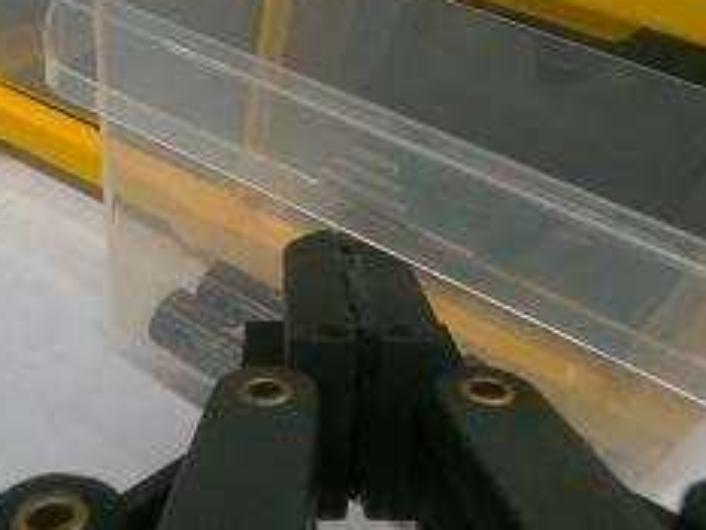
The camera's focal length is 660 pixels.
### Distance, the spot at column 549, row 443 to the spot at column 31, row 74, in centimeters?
20.6 centimeters

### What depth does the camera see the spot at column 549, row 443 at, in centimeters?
6.6 centimeters

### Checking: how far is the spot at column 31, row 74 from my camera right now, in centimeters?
20.8 centimeters

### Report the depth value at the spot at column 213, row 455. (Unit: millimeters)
61 millimeters

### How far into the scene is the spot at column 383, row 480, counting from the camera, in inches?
3.1 inches

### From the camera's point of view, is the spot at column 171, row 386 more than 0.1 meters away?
yes

